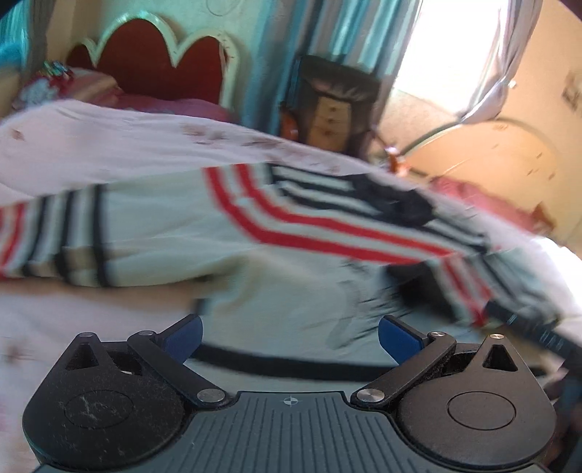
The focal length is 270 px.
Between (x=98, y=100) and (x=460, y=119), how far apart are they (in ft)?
6.996

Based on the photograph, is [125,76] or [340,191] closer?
[340,191]

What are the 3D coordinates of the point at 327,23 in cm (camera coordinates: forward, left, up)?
(102.0, -18.3, 117.6)

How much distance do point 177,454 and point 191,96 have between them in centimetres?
172.4

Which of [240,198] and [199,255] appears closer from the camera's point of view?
[199,255]

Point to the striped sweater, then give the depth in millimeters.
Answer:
[291, 255], 253 millimeters

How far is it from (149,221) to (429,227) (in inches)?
14.11

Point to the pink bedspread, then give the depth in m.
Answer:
(90, 145), 0.304 m

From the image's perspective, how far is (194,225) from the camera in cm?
24.5

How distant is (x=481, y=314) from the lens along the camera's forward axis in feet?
0.803

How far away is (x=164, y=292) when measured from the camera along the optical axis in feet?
0.636

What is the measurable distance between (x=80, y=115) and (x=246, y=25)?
4.078 ft

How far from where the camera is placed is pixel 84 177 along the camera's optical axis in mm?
254

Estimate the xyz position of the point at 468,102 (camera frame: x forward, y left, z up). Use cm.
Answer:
(126.7, -112.6, 95.9)

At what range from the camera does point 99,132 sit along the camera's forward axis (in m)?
0.335

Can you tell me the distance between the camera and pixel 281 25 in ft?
3.422

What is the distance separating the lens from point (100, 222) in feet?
0.708

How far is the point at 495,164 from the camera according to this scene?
1.421m

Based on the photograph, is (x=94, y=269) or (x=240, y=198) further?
(x=240, y=198)
